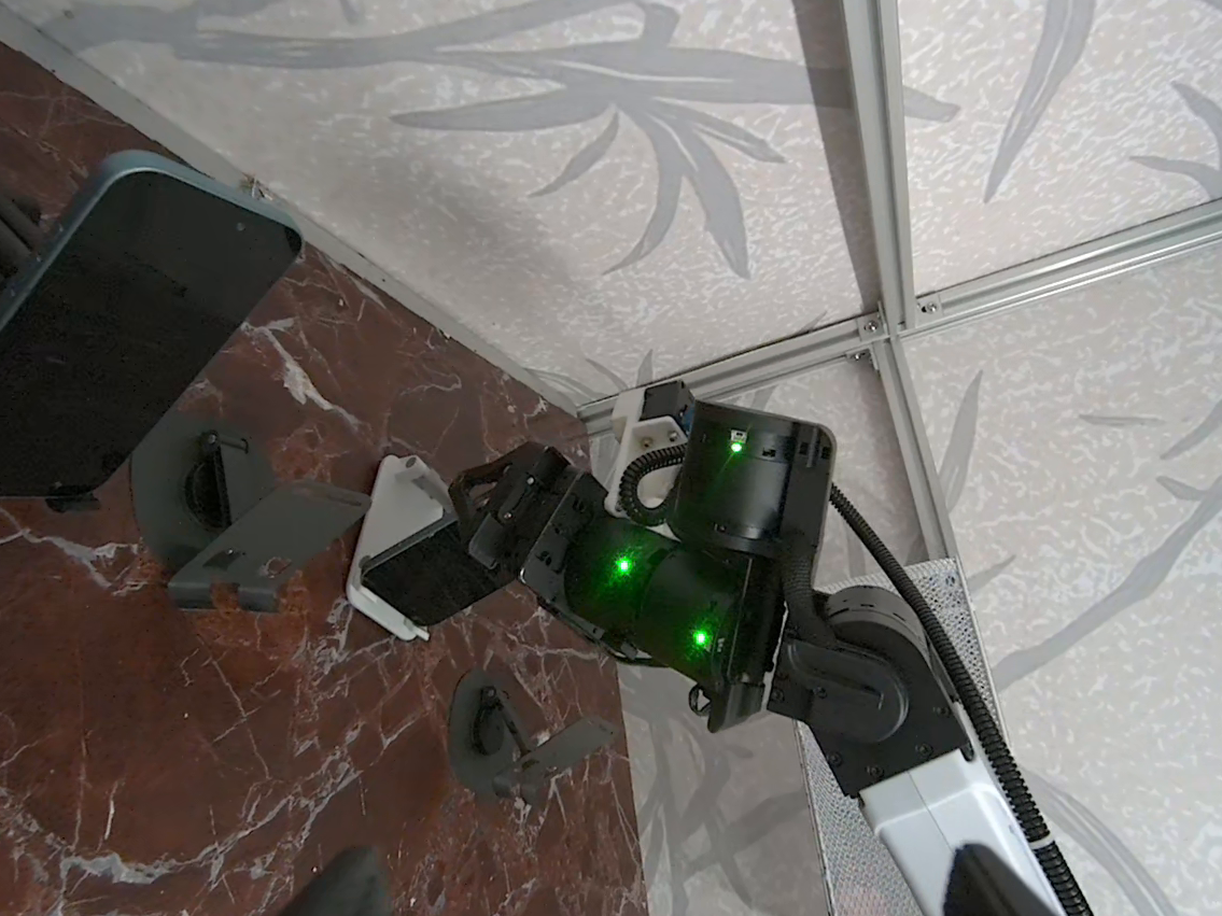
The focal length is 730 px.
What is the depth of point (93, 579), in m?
0.32
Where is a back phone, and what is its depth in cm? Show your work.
Pixel: (107, 324)
Edge pixels: (3, 285), (162, 414)
Span in the image = sqrt((162 - 3)^2 + (414 - 285)^2) = 205 px
Actual span: about 7.4 cm
Distance = focal length * actual span / span in the image = 730 * 7.4 / 205 = 26.4 cm
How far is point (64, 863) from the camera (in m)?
0.28
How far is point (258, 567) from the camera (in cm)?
36.8
